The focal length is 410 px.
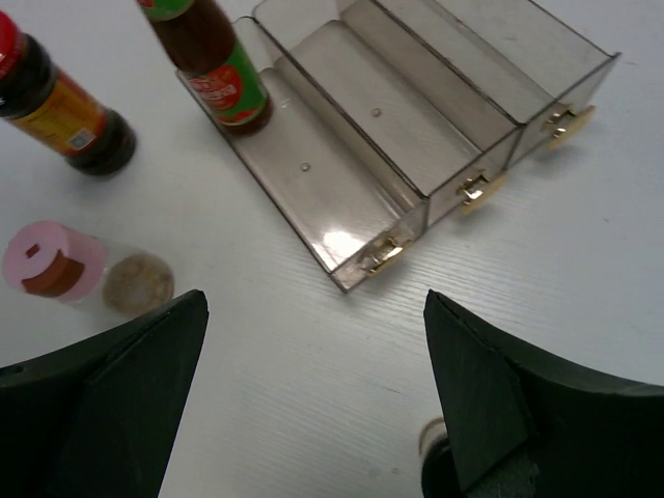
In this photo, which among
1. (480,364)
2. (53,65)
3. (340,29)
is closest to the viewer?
(480,364)

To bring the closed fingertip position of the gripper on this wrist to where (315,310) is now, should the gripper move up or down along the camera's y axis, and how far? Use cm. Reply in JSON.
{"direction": "down", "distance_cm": 2.6}

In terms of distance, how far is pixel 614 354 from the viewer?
27.2 centimetres

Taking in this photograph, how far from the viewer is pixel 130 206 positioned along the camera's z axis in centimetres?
37.2

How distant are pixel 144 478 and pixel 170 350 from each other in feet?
0.106

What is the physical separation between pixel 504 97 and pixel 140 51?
0.365m

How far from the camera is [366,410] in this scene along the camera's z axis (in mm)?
290

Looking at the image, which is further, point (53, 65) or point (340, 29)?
point (340, 29)

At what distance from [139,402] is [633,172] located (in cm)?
35.5

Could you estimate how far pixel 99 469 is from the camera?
80mm

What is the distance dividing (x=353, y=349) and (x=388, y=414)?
0.052 m

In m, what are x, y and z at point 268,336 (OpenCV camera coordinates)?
(-0.050, 0.063, 0.317)

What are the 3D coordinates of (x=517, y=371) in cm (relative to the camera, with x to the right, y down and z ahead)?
(3.6, 2.3, 7.9)

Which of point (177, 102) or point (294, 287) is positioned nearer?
point (294, 287)

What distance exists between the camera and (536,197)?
1.016ft

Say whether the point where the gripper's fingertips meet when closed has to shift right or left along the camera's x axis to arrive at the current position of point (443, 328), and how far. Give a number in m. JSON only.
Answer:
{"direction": "right", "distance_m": 0.041}

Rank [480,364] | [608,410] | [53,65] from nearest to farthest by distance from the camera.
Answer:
[608,410] < [480,364] < [53,65]

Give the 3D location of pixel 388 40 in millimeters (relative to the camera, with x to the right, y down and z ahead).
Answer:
(48, -184, 346)

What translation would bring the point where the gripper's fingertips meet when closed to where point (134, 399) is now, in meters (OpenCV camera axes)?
(-0.040, 0.017, -0.055)

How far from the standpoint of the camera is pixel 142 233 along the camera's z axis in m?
0.362

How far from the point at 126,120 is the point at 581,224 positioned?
1.369ft

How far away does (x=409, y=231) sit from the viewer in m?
0.287

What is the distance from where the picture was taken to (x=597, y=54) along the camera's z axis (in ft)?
0.884

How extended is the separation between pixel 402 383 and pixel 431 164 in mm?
173

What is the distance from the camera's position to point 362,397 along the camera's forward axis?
293 millimetres

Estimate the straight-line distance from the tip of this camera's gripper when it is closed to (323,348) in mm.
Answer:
167
